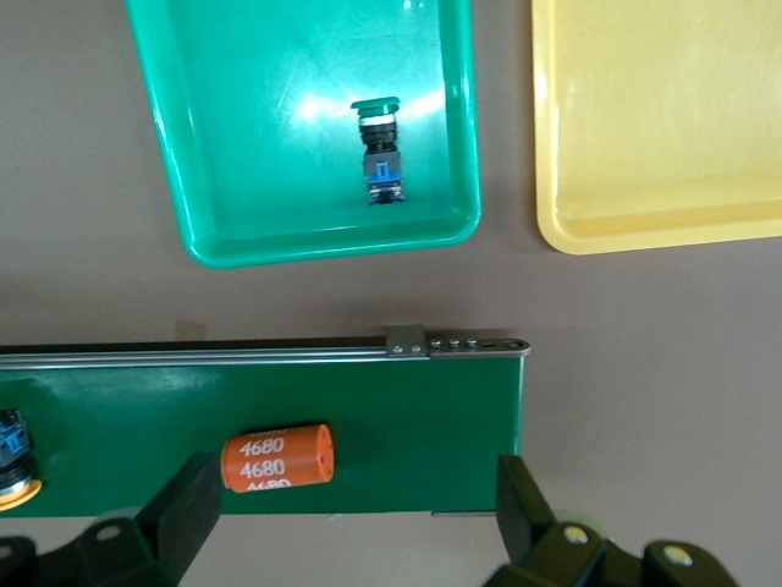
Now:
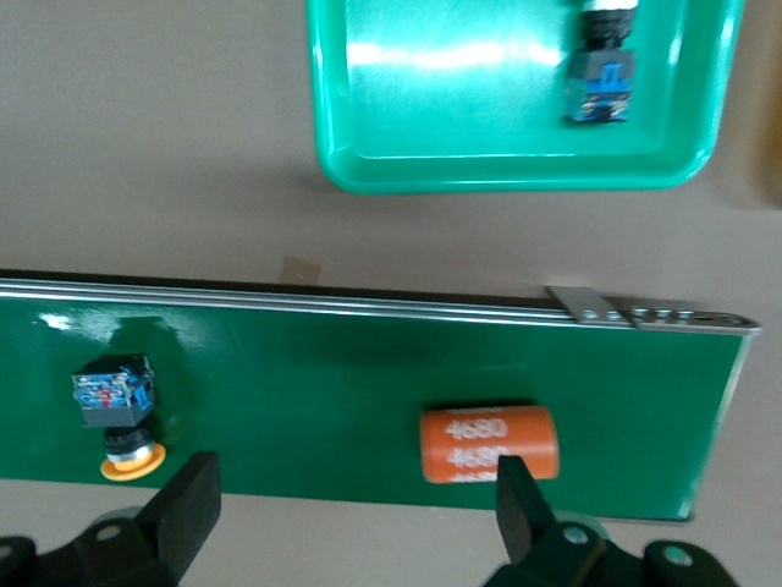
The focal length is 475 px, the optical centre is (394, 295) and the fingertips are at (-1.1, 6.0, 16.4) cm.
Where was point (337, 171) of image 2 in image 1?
[199, 254]
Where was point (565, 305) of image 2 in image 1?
[386, 341]
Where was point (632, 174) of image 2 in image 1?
[425, 236]
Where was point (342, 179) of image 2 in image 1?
[203, 259]
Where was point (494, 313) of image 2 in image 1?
[313, 354]
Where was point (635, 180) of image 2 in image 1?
[427, 241]
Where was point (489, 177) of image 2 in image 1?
[319, 248]
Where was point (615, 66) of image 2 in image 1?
[384, 164]
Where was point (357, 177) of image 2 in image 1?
[215, 257]
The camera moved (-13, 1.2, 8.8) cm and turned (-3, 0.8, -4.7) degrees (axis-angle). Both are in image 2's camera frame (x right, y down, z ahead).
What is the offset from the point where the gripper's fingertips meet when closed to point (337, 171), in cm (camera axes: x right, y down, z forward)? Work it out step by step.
Same point in image 1: (199, 254)
Lens distortion: small
With the camera's turn undone = (199, 254) rotated by (3, -0.8, 4.7) degrees = (195, 212)
Disparity in x = 195 - 337 = -142 px
Pixels from centre = 195 - 394 = -199 px
Depth = (focal length * move right - pixels from centre * move ahead) / disparity = (475 * (-13) - (-199) * 8.8) / (-142) = (-6175 - (-1751.2)) / (-142) = -4423.8 / (-142) = 31.2 cm
Right of the camera = (x - centre x) * depth / focal length = (337 - 394) * 31.2 / 475 = -3.7 cm
Down from the camera = (y - centre y) * depth / focal length = (171 - 295) * 31.2 / 475 = -8.1 cm
Offset = (right, down, depth) - fingertips = (-3.7, -8.1, 31.2) - (-1.1, 6.0, 16.4) = (-2.6, -14.1, 14.8) cm
Between the fingers? no
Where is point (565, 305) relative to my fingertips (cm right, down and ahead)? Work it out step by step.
Same point in image 1: (386, 341)
Lens distortion: small
With the camera's turn undone = (386, 341) rotated by (3, -0.8, 4.7) degrees = (377, 315)
Disparity in x = 377 - 565 = -188 px
Pixels from centre = 377 - 394 = -17 px
Depth = (focal length * move right - pixels from centre * move ahead) / disparity = (475 * (-13) - (-17) * 8.8) / (-188) = (-6175 - (-149.6)) / (-188) = -6025.4 / (-188) = 32.0 cm
Right of the camera = (x - centre x) * depth / focal length = (565 - 394) * 32.0 / 475 = 11.5 cm
Down from the camera = (y - centre y) * depth / focal length = (305 - 295) * 32.0 / 475 = 0.7 cm
Offset = (right, down, depth) - fingertips = (11.5, 0.7, 32.0) - (-1.1, 6.0, 16.4) = (12.6, -5.3, 15.6) cm
Between the fingers? no
